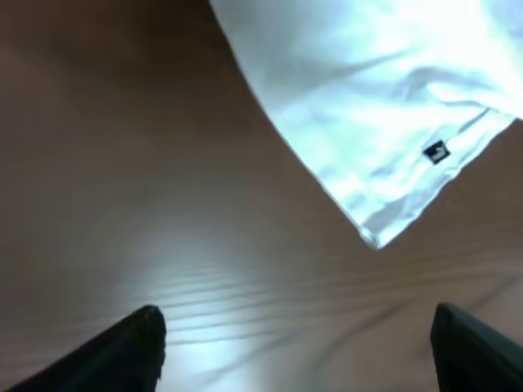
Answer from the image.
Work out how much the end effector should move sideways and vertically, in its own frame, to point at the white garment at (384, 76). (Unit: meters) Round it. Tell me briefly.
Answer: Move 0.06 m to the right and 0.04 m up.
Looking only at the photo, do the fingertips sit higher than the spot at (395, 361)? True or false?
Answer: True.
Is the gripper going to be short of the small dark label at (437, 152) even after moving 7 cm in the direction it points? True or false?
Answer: True
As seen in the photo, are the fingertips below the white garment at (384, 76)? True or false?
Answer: True.
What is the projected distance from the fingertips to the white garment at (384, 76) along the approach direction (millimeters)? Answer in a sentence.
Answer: Along the tool axis, the white garment at (384, 76) sits beyond the tool tip by 172 mm.
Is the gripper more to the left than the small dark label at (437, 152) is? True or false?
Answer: True
